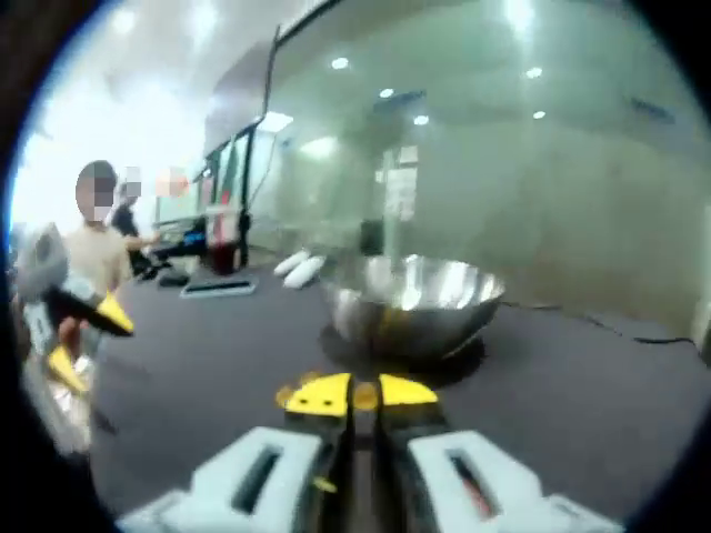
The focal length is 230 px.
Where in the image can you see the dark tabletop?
[589, 389]

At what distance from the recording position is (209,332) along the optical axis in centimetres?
26.2

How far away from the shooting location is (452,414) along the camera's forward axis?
15.6cm

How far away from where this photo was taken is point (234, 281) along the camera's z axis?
485 mm

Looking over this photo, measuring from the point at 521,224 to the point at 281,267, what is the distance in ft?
2.033

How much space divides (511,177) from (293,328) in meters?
0.571

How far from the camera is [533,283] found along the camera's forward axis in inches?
18.22

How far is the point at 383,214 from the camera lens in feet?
2.443

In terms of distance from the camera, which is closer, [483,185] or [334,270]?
[334,270]

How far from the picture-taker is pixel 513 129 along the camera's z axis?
41.9cm

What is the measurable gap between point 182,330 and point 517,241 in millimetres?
689

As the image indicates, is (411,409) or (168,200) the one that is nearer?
(411,409)

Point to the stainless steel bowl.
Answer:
(413,301)

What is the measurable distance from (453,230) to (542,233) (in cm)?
24.4

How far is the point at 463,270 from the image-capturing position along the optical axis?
294mm

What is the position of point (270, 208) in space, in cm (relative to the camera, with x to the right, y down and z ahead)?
(-53.8, -35.0, 123.8)

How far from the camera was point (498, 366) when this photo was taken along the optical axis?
21.6 cm

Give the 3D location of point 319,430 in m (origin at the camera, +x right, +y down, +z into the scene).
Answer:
(-0.014, 0.050, 0.059)

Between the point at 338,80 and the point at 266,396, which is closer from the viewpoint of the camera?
the point at 266,396
